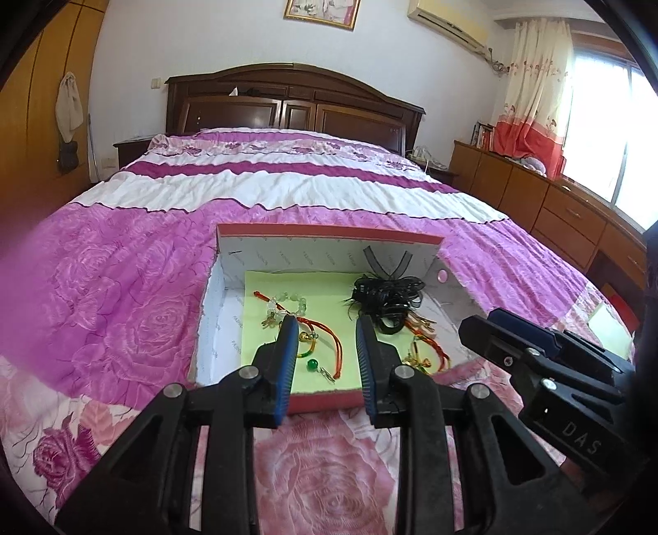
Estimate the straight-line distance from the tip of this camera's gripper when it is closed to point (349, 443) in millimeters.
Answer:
107

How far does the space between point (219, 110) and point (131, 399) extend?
1.84 meters

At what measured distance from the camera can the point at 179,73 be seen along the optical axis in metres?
1.25

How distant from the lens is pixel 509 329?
0.13m

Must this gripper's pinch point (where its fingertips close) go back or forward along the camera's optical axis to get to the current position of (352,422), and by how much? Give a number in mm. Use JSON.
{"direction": "forward", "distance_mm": 41}

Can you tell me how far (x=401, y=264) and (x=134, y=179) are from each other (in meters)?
0.75

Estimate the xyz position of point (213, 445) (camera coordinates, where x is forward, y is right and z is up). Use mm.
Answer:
(46, -27, -45)

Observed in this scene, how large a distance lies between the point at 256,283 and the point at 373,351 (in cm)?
21.7

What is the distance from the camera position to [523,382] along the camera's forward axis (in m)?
0.07

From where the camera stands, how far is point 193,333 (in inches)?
8.34

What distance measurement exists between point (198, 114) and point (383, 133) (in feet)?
4.56

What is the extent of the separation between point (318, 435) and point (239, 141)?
4.553ft

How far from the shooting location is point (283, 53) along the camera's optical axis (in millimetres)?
1363

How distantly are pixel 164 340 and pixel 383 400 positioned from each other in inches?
8.48

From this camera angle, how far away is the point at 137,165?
66.7 centimetres

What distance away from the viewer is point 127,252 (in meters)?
0.28

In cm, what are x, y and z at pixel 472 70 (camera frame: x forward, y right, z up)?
(157.0, 141.0, 182.8)

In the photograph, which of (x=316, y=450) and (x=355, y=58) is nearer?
(x=316, y=450)

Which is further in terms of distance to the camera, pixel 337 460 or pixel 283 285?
pixel 283 285

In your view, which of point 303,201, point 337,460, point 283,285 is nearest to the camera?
point 337,460

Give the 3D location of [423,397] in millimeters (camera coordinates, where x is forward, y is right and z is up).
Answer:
(63, 29, -40)

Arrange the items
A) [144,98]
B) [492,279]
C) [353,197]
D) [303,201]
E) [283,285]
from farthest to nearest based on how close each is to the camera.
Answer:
[144,98], [353,197], [303,201], [492,279], [283,285]

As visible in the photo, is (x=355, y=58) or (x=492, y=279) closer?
(x=492, y=279)

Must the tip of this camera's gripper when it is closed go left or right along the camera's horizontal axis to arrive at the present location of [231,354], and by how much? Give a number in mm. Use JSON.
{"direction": "left", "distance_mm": 86}

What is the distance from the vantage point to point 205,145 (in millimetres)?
1077

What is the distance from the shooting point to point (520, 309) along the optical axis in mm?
336

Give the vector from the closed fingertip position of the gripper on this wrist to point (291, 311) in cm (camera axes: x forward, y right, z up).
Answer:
(13.5, -3.6, -1.8)
